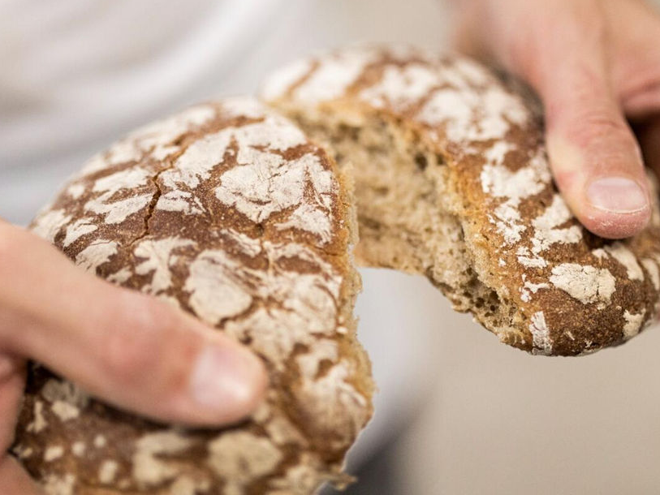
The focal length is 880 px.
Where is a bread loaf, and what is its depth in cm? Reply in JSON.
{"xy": [470, 195], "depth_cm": 22.6}
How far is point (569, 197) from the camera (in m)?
0.229
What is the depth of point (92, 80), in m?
0.301
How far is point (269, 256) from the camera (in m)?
0.202
